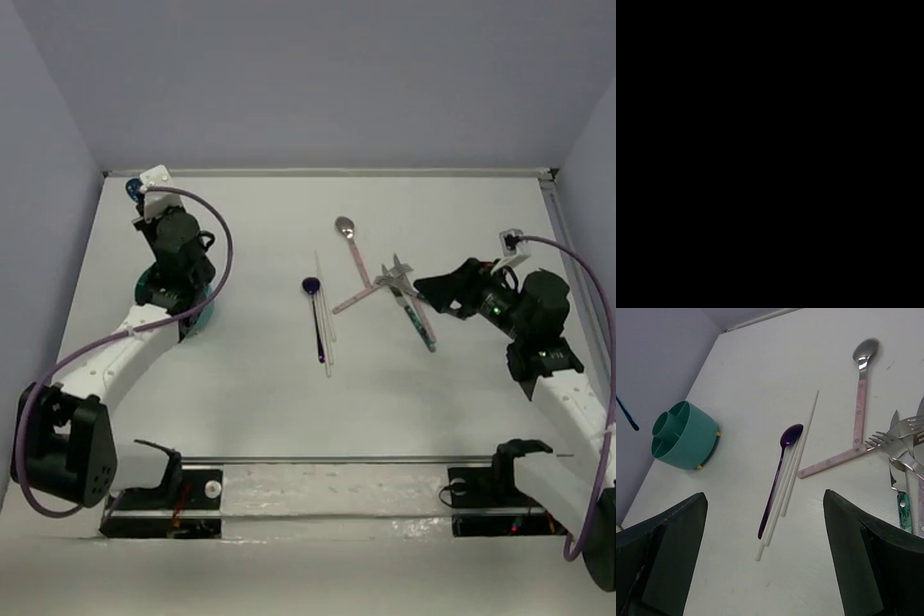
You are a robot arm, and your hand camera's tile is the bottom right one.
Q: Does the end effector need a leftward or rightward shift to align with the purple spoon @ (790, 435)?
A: right
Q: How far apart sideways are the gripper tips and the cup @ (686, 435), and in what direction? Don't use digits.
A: left seventeen centimetres
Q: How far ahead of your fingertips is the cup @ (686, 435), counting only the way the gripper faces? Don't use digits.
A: thirty centimetres
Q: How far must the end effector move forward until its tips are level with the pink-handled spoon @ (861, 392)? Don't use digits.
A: twenty-five centimetres
